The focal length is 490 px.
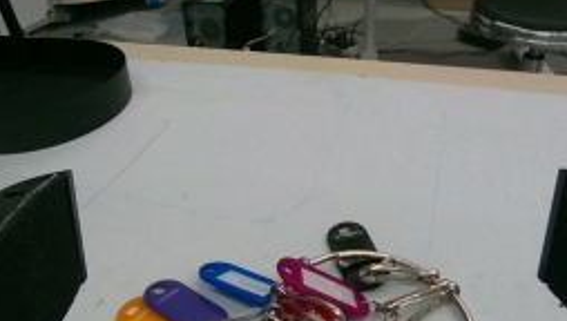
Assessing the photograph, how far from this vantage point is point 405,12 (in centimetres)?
254.5

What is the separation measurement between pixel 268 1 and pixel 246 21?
0.124 m

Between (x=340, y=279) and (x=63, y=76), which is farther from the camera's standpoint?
(x=63, y=76)

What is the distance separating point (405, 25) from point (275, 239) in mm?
2309

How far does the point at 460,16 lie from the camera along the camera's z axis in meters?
2.443

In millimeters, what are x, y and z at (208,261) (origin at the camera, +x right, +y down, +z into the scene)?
(-40, 54, 254)

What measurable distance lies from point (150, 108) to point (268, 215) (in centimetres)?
17.4

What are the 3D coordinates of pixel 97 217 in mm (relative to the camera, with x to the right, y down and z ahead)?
(-113, 35, 288)

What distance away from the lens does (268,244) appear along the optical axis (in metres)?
0.263

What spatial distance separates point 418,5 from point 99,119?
99.31 inches

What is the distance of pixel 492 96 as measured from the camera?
1.264 ft

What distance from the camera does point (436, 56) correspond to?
2067 millimetres

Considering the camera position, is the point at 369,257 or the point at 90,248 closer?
the point at 369,257

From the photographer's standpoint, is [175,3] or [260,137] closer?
[260,137]

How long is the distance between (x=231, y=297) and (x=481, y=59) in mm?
2016

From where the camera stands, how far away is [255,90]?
419mm

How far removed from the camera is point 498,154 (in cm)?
32.2

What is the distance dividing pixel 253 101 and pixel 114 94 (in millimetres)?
112

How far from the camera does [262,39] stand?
6.220ft

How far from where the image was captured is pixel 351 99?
1.291 ft

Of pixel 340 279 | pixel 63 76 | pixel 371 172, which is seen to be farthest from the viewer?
pixel 63 76

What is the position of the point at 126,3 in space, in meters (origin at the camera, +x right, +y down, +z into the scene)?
(-1.021, -1.019, 3.104)

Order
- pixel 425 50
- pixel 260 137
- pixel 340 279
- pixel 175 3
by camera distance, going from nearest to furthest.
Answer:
pixel 340 279 < pixel 260 137 < pixel 425 50 < pixel 175 3
